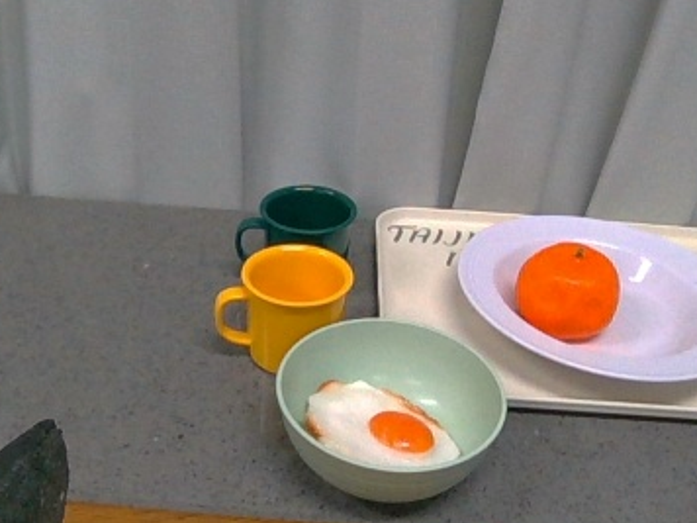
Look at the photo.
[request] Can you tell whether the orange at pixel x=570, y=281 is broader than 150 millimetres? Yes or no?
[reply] No.
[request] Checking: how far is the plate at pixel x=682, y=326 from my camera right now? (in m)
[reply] The depth is 0.620 metres.
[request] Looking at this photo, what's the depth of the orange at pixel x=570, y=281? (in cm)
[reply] The depth is 56.4 centimetres.
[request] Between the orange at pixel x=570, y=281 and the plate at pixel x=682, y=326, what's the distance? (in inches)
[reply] 5.0 inches
